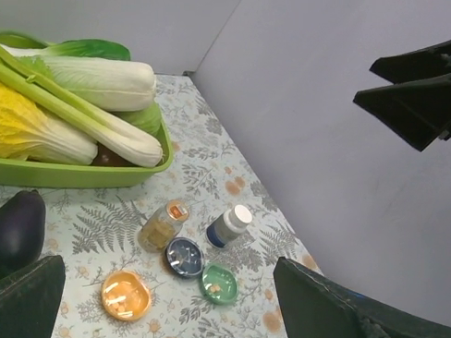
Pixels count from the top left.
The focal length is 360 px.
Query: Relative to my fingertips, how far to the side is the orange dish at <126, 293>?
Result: 6.8 cm to the left
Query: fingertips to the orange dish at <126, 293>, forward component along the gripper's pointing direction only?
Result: 17.8 cm
